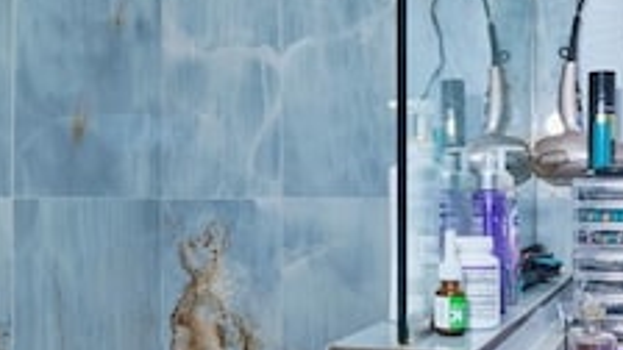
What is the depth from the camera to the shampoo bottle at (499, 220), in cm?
114.6
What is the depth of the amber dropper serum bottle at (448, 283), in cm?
97.5
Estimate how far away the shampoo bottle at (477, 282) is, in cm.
101.6
